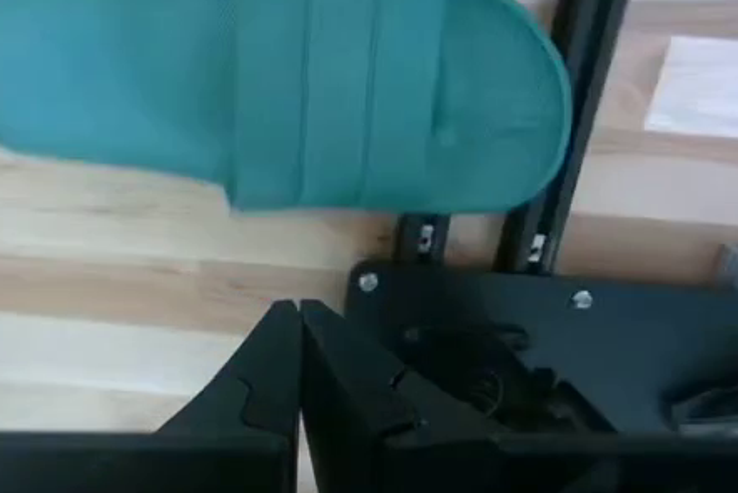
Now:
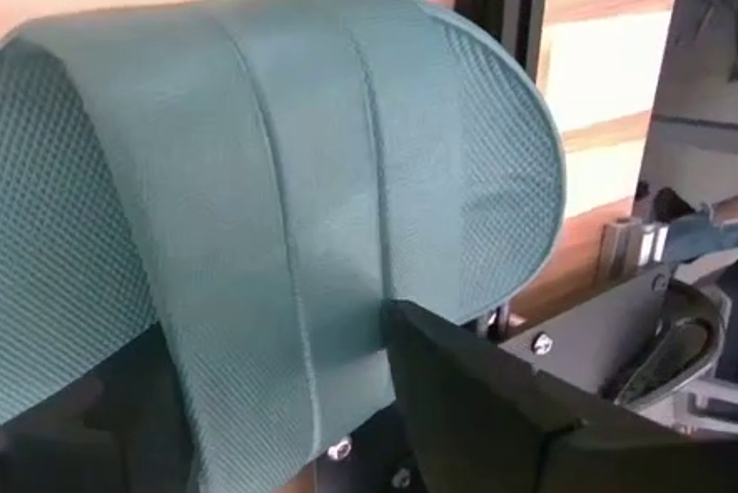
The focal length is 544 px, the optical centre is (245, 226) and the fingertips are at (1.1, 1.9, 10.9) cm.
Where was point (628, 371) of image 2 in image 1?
[704, 392]
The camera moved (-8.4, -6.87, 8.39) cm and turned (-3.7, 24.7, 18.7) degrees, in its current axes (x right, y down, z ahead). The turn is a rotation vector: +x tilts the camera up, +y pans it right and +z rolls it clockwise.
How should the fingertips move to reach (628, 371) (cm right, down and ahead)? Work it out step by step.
In image 1: (704, 392)
Lens distortion: small
Without the rotation = (704, 392) rotated by (3.7, -24.7, -18.7) degrees = (412, 236)
Shift in x = 412 − 628 = -216 px
Pixels from centre = 412 − 245 = 167 px
Depth = (focal length × move right − pixels from centre × move ahead) / shift = (544 × (-8.4) − 167 × 8.39) / (-216) = (-4569.6 − 1401.13) / (-216) = -5970.73 / (-216) = 27.6 cm
Right of the camera ≈ 19.7 cm
Down from the camera ≈ 7.5 cm
Offset = (right, down, depth) − fingertips = (19.7, 7.5, 27.6) − (1.1, 1.9, 10.9) = (18.6, 5.6, 16.7) cm
Is that point where the fingertips would close? no
